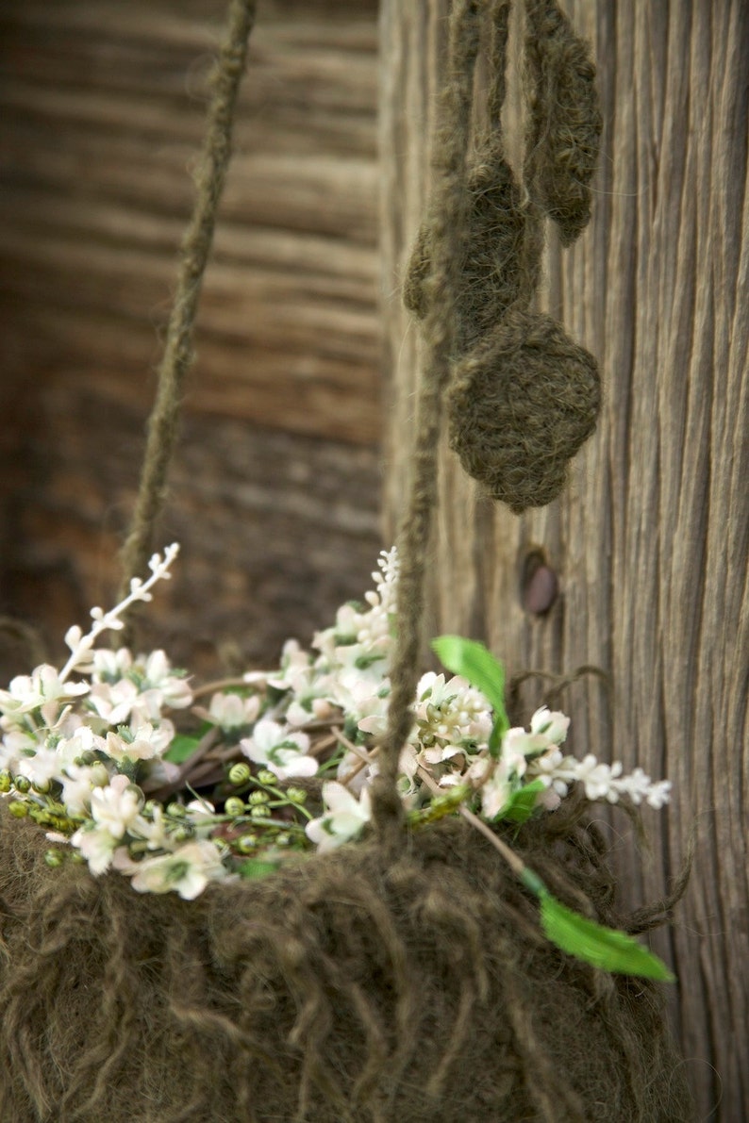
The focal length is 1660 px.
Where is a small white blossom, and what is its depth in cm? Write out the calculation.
Location: (175, 869)
Edge pixels: (116, 868), (224, 867)
Apparent size = sqrt((224 - 116)**2 + (868 - 867)**2) = 108 px
Real size ~ 2.6 cm
Distance from the camera = focal length * real size / apparent size = 1660 * 2.6 / 108 = 40.0 cm
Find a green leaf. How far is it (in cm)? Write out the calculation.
Location: (599, 942)
Edge pixels: (541, 913), (673, 982)
Apparent size = sqrt((673 - 541)**2 + (982 - 913)**2) = 149 px
Real size ~ 3.5 cm
Distance from the camera = focal length * real size / apparent size = 1660 * 3.5 / 149 = 39.0 cm
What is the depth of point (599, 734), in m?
0.503
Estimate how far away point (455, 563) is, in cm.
56.1
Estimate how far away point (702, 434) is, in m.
0.472
